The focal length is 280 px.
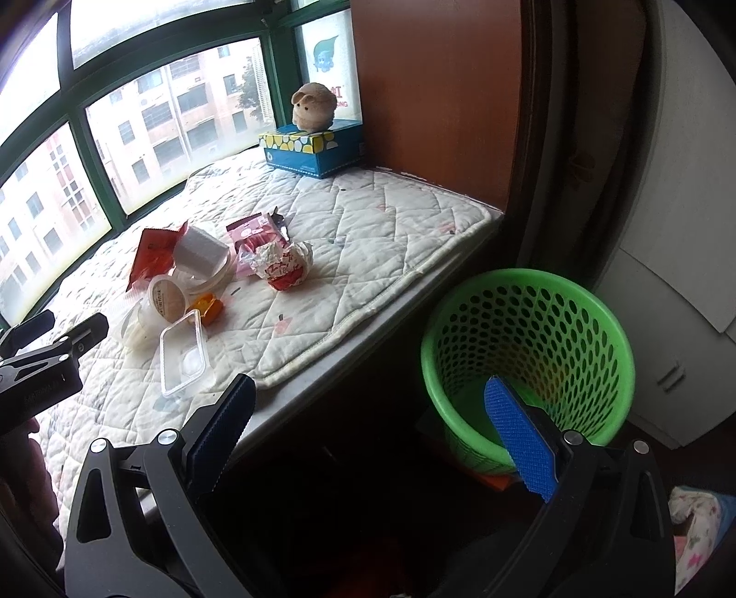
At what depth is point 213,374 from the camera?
0.23 meters

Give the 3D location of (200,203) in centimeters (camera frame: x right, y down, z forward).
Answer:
(-38.6, -21.4, 53.6)

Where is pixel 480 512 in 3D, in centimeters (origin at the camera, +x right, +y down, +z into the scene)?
(27.4, 53.5, 51.3)

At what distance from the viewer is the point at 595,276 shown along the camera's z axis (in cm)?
52.4

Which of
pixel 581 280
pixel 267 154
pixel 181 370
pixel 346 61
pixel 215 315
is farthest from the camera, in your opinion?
pixel 346 61

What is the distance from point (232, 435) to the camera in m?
0.09

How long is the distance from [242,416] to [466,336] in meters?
0.36

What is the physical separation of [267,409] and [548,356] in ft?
1.37

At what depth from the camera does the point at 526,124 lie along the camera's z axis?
0.27m

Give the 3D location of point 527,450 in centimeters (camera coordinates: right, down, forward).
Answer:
(5.1, 5.0, 7.2)

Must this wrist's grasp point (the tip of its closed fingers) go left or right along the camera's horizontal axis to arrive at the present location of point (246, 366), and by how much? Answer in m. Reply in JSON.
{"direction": "left", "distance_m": 0.115}

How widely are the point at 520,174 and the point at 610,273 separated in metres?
0.36

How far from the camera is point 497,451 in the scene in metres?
0.20

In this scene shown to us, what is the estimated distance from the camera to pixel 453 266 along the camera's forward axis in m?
0.32

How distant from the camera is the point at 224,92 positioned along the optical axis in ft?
1.96

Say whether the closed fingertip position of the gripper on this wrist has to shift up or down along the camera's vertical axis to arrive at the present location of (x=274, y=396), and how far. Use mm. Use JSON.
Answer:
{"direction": "down", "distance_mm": 49}

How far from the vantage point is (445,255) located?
1.037 ft

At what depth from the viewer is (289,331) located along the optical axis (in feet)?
0.86

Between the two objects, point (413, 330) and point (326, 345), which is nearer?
point (326, 345)

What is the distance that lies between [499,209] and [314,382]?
34.9 centimetres

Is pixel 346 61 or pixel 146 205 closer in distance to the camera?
pixel 146 205

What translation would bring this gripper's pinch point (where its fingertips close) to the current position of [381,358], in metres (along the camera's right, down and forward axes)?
(0.010, 0.028, 0.164)

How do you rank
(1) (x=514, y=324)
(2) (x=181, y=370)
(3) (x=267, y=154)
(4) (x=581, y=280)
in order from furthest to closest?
(4) (x=581, y=280) > (3) (x=267, y=154) > (1) (x=514, y=324) > (2) (x=181, y=370)

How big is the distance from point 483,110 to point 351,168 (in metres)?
0.29

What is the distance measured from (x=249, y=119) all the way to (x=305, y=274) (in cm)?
74.5

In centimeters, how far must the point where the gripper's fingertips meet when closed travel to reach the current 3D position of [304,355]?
13.2

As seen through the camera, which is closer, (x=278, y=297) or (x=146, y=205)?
(x=278, y=297)
